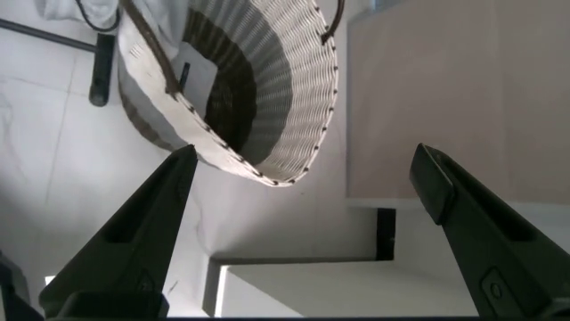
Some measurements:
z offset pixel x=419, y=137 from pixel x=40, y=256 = 37.2 centimeters
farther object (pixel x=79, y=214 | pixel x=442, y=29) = pixel x=442, y=29
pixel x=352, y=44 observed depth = 127.2 centimeters
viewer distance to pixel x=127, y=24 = 37.1 centimeters
